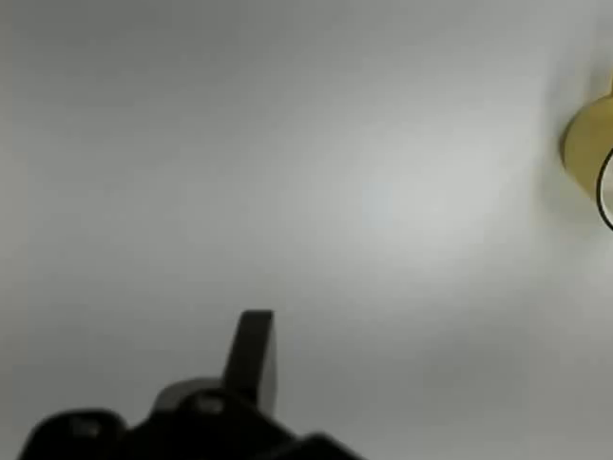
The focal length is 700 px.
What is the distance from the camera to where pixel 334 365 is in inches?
24.95

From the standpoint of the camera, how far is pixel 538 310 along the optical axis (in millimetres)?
616

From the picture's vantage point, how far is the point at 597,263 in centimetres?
59.8

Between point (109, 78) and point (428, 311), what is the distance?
0.325 metres

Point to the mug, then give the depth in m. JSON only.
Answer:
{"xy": [589, 144], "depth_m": 0.500}

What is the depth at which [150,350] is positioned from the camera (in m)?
0.621

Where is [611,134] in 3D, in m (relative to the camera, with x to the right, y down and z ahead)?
(0.212, -0.066, 0.478)

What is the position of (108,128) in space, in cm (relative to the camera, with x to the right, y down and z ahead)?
(-14.9, -7.6, 53.7)

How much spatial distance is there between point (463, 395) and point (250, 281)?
0.234 metres

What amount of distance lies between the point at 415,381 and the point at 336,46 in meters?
0.316

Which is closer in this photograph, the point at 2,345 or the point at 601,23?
the point at 601,23

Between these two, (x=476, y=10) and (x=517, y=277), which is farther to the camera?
(x=517, y=277)

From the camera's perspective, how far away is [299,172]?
0.555 metres

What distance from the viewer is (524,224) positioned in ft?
1.903

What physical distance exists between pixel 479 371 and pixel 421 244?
0.484 ft

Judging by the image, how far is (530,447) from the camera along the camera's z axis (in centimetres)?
68.3

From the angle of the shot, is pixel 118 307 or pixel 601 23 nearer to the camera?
pixel 601 23

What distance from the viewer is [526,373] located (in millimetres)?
645
